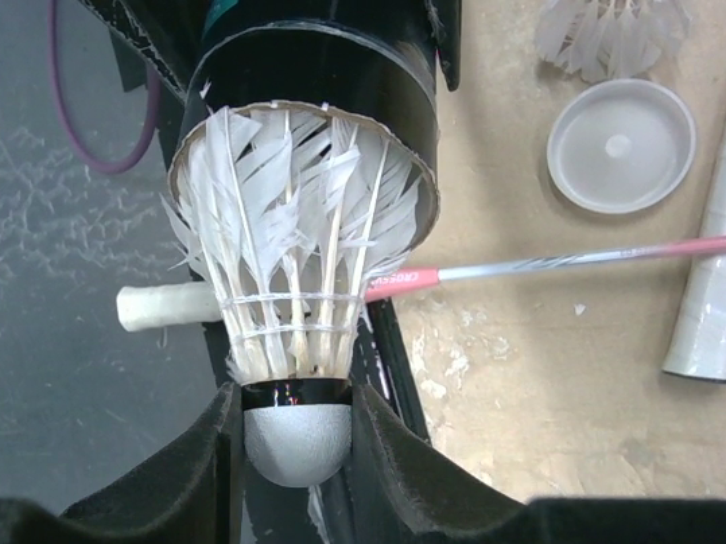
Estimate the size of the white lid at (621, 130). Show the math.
Physical size ≈ 6.6 cm
Endpoints: (621, 80), (621, 213)
Apparent size = 213 − 80 = 133 px
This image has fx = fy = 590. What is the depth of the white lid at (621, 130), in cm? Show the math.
Depth = focal length × physical size / apparent size = 590 × 6.6 / 133 = 29.3 cm
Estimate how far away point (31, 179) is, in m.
0.439
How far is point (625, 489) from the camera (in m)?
0.305
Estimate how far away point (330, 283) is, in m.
0.128
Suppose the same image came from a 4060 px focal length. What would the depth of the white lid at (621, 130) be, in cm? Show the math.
Depth = focal length × physical size / apparent size = 4060 × 6.6 / 133 = 201.5 cm
